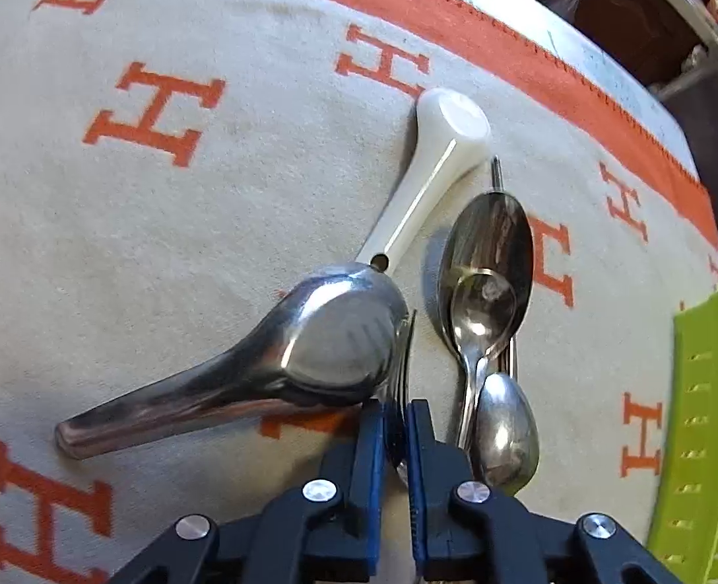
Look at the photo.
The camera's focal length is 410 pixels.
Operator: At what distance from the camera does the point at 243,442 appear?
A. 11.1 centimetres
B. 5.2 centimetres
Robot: A
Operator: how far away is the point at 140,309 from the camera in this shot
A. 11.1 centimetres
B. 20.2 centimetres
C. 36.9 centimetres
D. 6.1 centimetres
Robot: A
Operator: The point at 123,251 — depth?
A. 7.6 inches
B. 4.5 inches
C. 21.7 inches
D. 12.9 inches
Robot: B
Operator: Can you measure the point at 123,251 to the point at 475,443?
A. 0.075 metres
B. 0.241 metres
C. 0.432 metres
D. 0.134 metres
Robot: D
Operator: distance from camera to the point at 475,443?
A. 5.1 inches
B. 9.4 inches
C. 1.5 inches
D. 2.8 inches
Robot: A
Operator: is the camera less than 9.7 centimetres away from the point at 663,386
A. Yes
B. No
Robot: B
